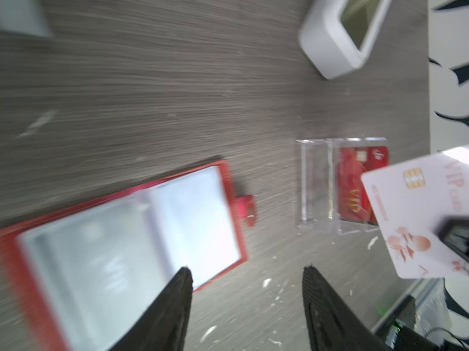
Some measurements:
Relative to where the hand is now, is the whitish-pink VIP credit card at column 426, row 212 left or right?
right
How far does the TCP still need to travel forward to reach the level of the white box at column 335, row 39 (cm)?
18.4
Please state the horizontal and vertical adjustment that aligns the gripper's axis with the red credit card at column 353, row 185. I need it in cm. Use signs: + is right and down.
[13.3, 3.1]
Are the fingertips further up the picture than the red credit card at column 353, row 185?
no
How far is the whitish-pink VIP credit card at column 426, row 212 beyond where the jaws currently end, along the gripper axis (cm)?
3.5
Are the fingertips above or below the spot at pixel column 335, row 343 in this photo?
above
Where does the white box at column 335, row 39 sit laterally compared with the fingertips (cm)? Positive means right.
10.0
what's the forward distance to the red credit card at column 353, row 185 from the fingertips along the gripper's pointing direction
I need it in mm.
139
